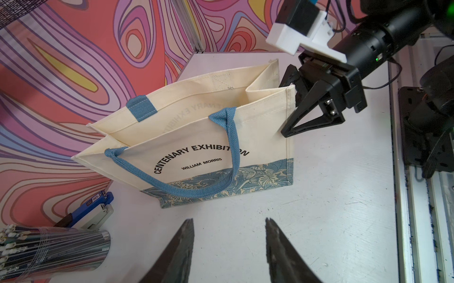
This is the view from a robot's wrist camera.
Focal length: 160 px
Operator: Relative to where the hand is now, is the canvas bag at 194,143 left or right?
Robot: left
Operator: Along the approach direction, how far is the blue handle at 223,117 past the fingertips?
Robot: 0.129 m
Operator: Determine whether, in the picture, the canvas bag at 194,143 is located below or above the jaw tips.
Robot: above
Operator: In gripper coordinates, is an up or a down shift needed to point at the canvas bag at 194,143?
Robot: down
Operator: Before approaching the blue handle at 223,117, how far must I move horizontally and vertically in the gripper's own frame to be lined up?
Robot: left by 0.006 m; up by 0.020 m
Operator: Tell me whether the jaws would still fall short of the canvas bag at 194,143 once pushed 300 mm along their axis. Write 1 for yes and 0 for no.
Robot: 0
